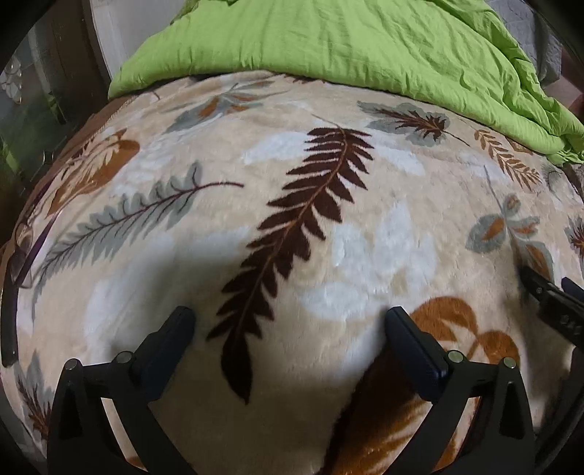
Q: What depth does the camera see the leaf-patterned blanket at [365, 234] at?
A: 13.5 centimeters
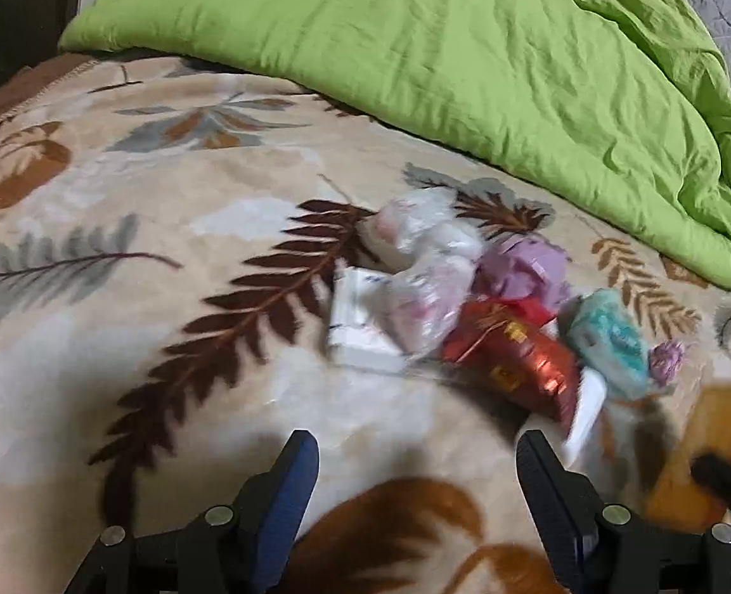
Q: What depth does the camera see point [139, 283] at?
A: 16.6 centimeters
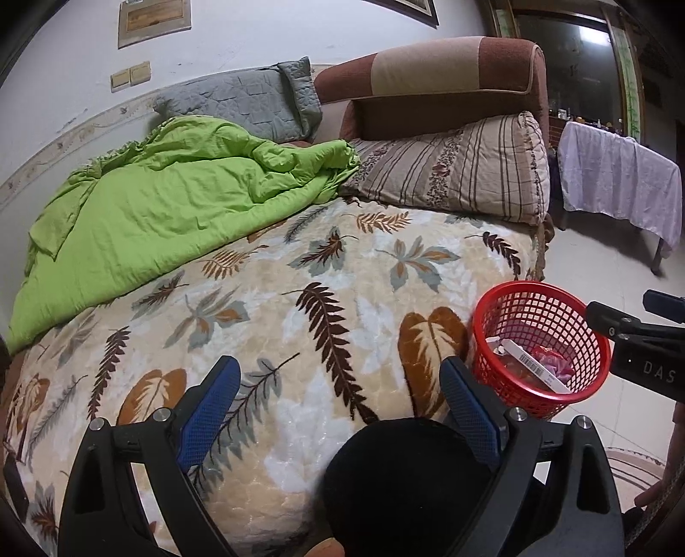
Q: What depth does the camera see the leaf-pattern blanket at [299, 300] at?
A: 38.3 centimeters
